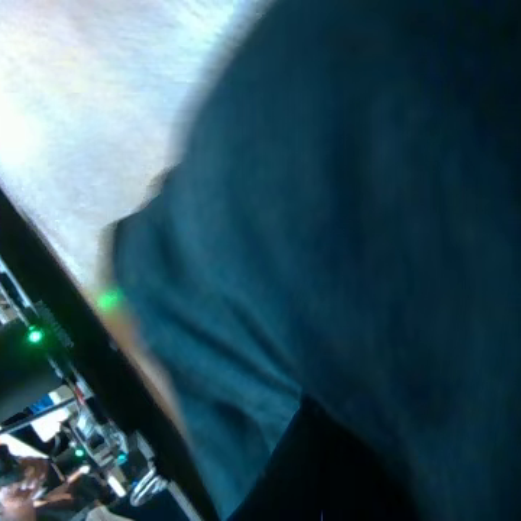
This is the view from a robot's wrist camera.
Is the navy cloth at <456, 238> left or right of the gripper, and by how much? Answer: About 2.0 centimetres right.
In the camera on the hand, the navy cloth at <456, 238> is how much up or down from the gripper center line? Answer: A correction of 4.6 centimetres up.
